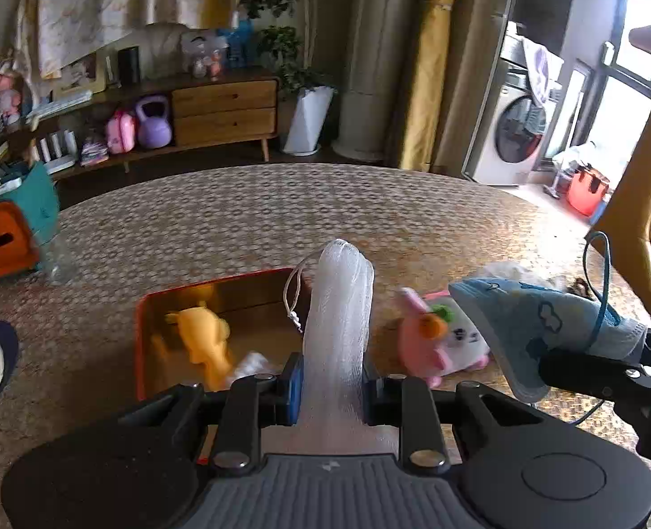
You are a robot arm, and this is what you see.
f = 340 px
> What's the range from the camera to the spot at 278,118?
About 167.3 centimeters from the camera.
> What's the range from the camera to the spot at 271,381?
About 9.9 centimeters from the camera.
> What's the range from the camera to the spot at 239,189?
About 59.7 centimeters from the camera.
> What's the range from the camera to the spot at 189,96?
About 132.3 centimeters from the camera.
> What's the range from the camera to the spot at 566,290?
About 47.3 centimeters from the camera.
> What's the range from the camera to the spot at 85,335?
About 33.2 centimeters from the camera.
